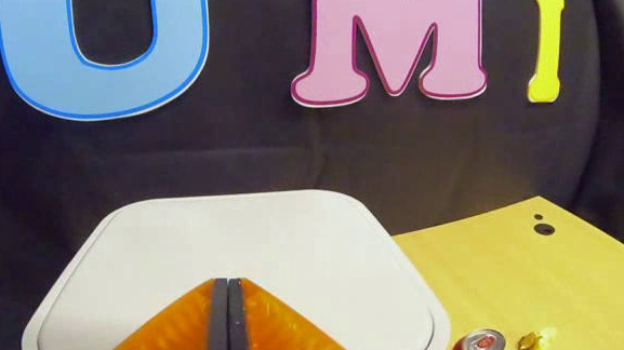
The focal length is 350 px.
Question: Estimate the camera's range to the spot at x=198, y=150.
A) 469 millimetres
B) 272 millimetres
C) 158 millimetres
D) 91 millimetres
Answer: A)

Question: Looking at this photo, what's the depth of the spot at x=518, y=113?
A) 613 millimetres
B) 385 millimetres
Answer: A)

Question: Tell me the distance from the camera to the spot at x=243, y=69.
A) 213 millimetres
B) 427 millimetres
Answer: B)

